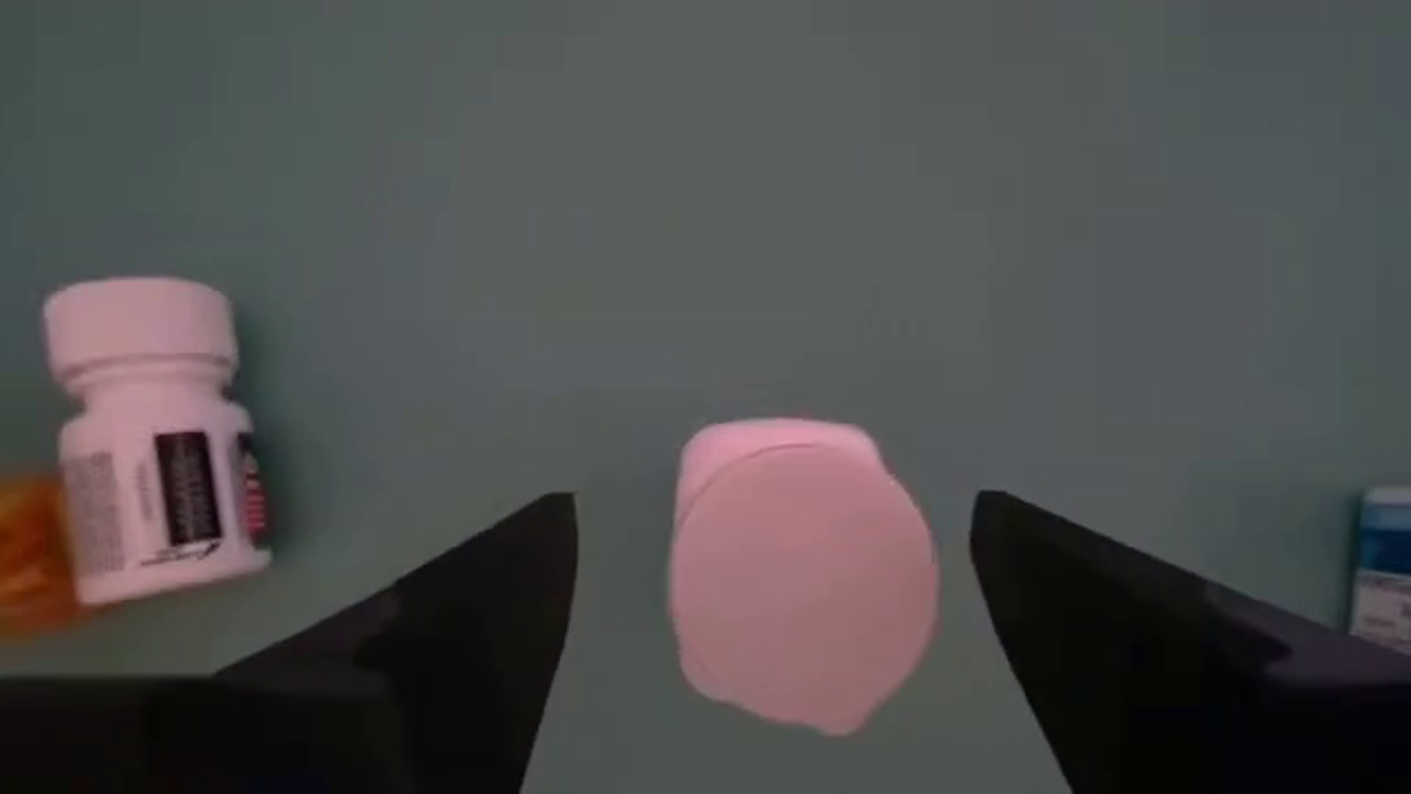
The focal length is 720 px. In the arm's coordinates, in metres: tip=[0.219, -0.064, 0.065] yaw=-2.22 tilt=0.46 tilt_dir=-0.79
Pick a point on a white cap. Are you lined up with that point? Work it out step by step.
White cap: at (115, 318)
Going straight down, the gripper lands at: (777, 527)
Error right in the picture ≈ -0.140 m
Error up in the picture ≈ 0.043 m
Picture right, in the arm's axes = (cos(yaw), sin(yaw)) = (cos(-2.22), sin(-2.22)) = (-0.605, -0.797)
Picture up, in the arm's axes = (-sin(yaw), cos(yaw)) = (0.797, -0.605)
Move = error right × picture right + error up × picture up = -0.140 × (-0.605, -0.797) + 0.043 × (0.797, -0.605) = (0.119, 0.086) m
Goal = tip + move = (0.219, -0.064) + (0.119, 0.086) = (0.338, 0.022) m
Length of the move = √(0.119² + 0.086²) = 0.147 m
Lined up (within 0.02 m)? 0.147 ≥ 0.02, so no
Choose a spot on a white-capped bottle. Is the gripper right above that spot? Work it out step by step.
White-capped bottle: at (164, 497)
Going straight down, the gripper lands at: (777, 527)
Error right in the picture ≈ -0.124 m
Error up in the picture ≈ 0.003 m
Picture right, in the arm's axes = (cos(yaw), sin(yaw)) = (cos(-2.22), sin(-2.22)) = (-0.605, -0.797)
Picture up, in the arm's axes = (-sin(yaw), cos(yaw)) = (0.797, -0.605)
Move = error right × picture right + error up × picture up = -0.124 × (-0.605, -0.797) + 0.003 × (0.797, -0.605) = (0.077, 0.097) m
Goal = tip + move = (0.219, -0.064) + (0.077, 0.097) = (0.296, 0.033) m
Length of the move = √(0.077² + 0.097²) = 0.124 m
Lined up (within 0.02 m)? 0.124 ≥ 0.02, so no
